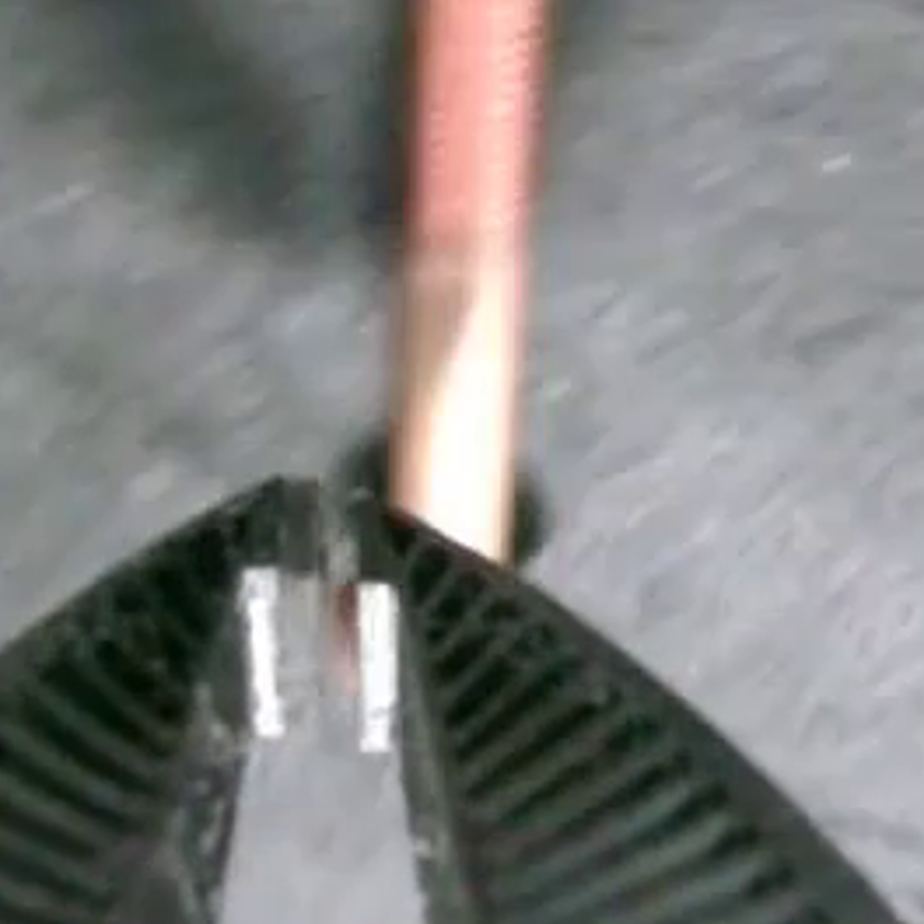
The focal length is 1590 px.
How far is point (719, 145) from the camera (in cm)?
13.8
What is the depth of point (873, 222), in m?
0.141
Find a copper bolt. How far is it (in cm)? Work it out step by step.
Pixel: (470, 166)
Edge pixels: (404, 213), (526, 220)
Size in the image = sqrt((526 - 404)^2 + (220 - 213)^2) = 122 px
Actual size ≈ 1.1 cm
Depth = focal length * actual size / size in the image = 1590 * 1.1 / 122 = 14.3 cm
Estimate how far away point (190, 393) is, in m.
0.149
